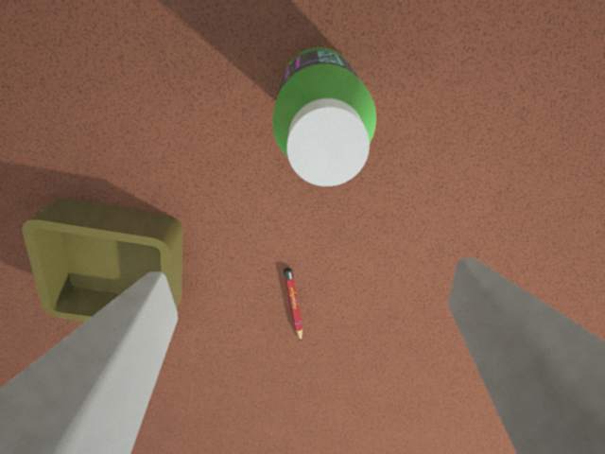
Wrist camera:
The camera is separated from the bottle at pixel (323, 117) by 5 inches.
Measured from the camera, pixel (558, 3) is 8 inches away.
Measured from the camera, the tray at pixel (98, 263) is 11 inches away.
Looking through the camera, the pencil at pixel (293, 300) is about 12 inches away.
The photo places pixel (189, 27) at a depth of 8 inches.
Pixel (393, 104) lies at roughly 9 inches from the camera.
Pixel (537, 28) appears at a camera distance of 8 inches.
